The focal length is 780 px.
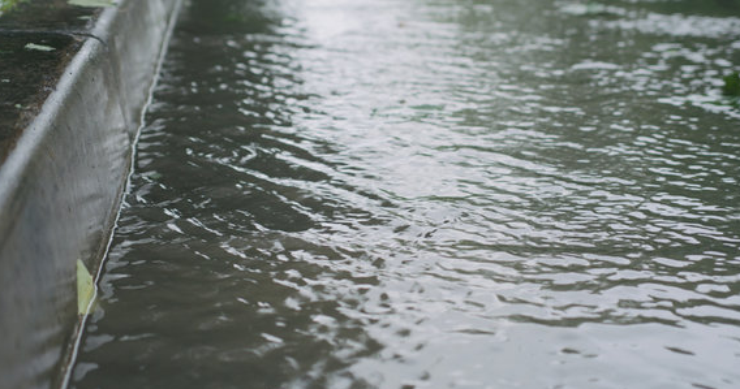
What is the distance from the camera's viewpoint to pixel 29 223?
5.98 ft

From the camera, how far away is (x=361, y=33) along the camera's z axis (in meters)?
5.11

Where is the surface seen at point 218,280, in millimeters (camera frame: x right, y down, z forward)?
(-437, 248, 2268)

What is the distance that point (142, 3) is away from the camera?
4.38 metres

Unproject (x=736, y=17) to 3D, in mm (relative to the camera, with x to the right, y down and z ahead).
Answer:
(2675, -1293, 5625)

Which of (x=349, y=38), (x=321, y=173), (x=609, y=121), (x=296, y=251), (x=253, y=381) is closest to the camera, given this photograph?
(x=253, y=381)

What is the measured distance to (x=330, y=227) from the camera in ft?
8.44

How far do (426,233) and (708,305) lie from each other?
0.87 metres

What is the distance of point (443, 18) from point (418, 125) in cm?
229

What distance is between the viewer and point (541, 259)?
7.74ft

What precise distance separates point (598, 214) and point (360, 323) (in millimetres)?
1038

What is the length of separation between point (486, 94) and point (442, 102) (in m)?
0.26

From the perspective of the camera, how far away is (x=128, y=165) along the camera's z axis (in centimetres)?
307

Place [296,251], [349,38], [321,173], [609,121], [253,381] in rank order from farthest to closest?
[349,38]
[609,121]
[321,173]
[296,251]
[253,381]

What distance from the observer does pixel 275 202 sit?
2751 millimetres

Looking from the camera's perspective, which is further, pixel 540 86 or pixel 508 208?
pixel 540 86

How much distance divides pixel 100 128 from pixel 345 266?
105cm

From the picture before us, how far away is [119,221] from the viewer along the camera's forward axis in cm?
264

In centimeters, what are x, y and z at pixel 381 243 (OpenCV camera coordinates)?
(4, 16, 247)

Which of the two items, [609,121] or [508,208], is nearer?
[508,208]

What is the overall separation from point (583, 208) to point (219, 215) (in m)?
1.25

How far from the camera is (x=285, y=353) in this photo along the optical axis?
1.95m

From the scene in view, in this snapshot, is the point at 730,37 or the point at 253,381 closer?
the point at 253,381
